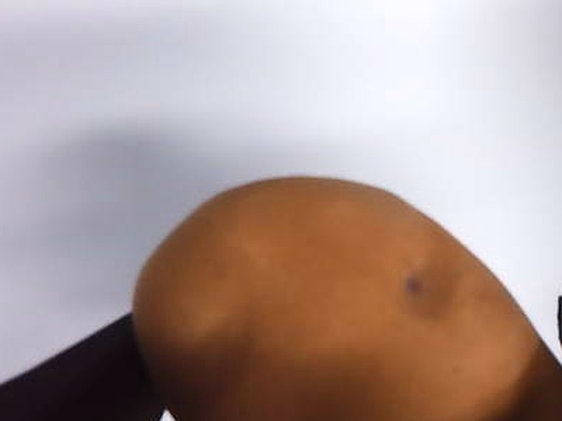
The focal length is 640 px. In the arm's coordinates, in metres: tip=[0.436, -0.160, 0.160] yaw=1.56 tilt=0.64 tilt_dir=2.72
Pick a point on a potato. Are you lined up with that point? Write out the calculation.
Potato: at (363, 354)
Going straight down, the gripper lands at: (372, 309)
Gap right in the picture ≈ -0.012 m
Gap up in the picture ≈ -0.008 m
Picture right, in the arm's axes = (cos(yaw), sin(yaw)) = (cos(1.56), sin(1.56)) = (0.011, 1.000)
Picture up, in the arm's axes = (-sin(yaw), cos(yaw)) = (-1.000, 0.011)
Move = gap right × picture right + gap up × picture up = -0.012 × (0.011, 1.000) + (-0.008) × (-1.000, 0.011) = (0.008, -0.012) m
Target = tip + move = (0.436, -0.160) + (0.008, -0.012) = (0.444, -0.172) m
Length of the move = √(0.008² + (-0.012)²) = 0.014 m
Lined up (within 0.02 m)? 0.014 < 0.02, so yes
